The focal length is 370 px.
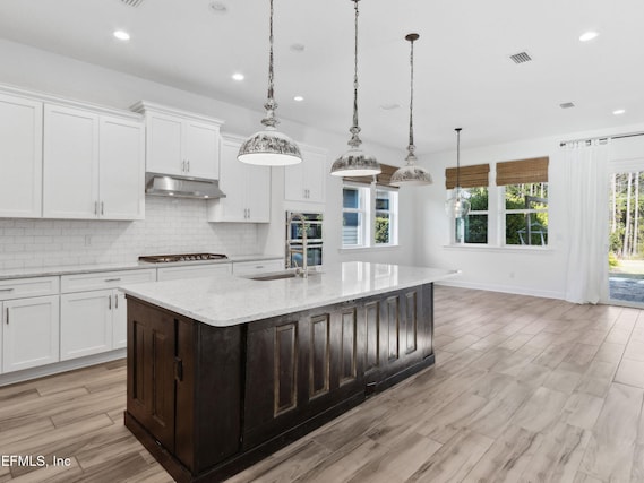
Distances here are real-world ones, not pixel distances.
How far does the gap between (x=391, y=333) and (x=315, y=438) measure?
1063 mm

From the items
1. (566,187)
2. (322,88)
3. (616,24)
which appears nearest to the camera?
(616,24)

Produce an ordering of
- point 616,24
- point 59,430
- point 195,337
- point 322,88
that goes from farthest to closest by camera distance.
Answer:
point 322,88, point 616,24, point 59,430, point 195,337

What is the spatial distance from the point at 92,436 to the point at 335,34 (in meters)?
3.56

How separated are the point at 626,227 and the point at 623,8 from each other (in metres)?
4.61

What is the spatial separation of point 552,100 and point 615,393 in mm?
3707

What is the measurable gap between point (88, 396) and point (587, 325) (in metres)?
5.83

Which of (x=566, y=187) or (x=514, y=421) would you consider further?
(x=566, y=187)

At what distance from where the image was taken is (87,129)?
347 centimetres

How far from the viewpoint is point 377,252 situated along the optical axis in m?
7.66

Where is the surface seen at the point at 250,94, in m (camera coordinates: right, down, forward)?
(-0.91, -1.87, 4.72)

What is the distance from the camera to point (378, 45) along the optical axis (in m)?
3.51

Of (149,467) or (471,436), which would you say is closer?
(149,467)

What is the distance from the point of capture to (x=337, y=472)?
2.00 metres

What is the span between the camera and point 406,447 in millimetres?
2256

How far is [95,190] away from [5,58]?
1.40 meters

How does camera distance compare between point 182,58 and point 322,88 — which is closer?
point 182,58

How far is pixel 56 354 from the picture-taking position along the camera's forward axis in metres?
3.17

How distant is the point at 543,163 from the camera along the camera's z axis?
275 inches

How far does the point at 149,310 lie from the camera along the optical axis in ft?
7.04

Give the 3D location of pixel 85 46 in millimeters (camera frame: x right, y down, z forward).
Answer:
(-2227, -1832, 3441)

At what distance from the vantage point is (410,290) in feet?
10.6

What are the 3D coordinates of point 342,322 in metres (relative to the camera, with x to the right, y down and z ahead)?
(0.14, 0.55, 2.56)
